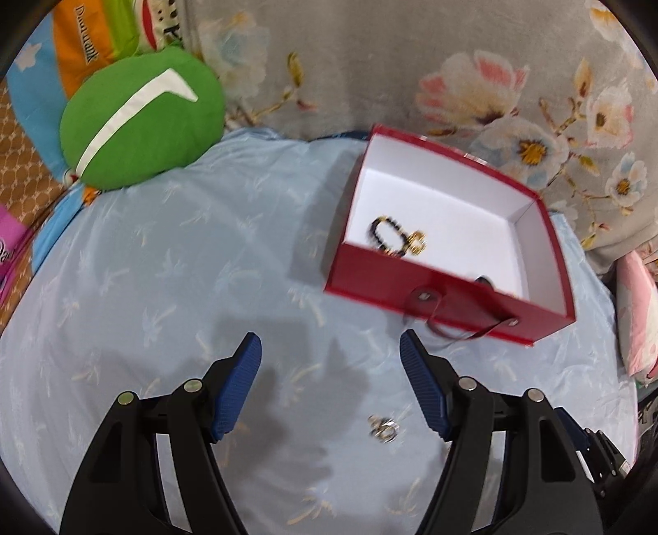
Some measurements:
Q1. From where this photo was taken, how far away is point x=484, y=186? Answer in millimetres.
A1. The camera is 363 mm from point x=484, y=186.

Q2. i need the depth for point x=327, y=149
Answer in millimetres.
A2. I'd say 430 mm.

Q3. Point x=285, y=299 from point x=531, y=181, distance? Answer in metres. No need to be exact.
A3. Roughly 0.56 m in a straight line.

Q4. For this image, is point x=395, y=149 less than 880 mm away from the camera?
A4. yes

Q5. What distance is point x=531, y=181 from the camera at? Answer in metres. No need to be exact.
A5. Looks like 0.40 m.

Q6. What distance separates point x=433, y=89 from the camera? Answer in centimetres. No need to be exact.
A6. Roughly 32 cm.

